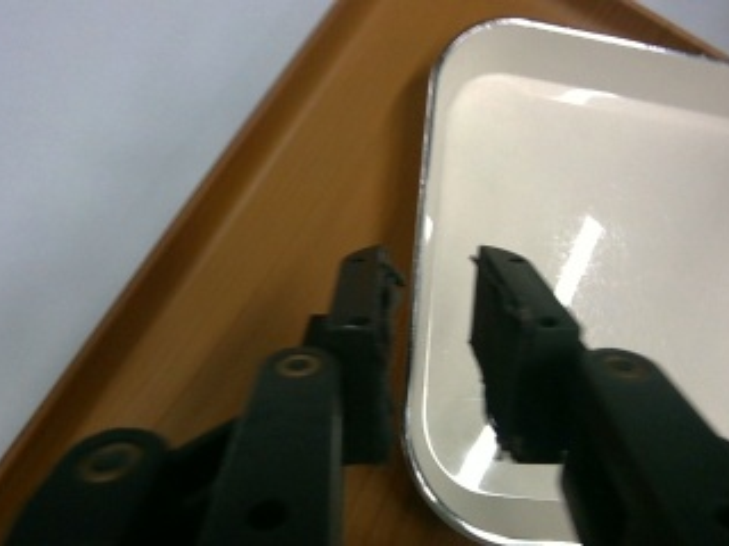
distance camera to the point at (x=680, y=73): 16.9 cm
the point at (x=206, y=244) vs the point at (x=616, y=524) farther: the point at (x=206, y=244)
the point at (x=317, y=151) z-depth: 15.6 cm
the point at (x=718, y=260) z distance from camera: 16.4 cm
the point at (x=689, y=149) depth (from camera): 17.4 cm
the point at (x=716, y=212) camera depth: 16.8 cm
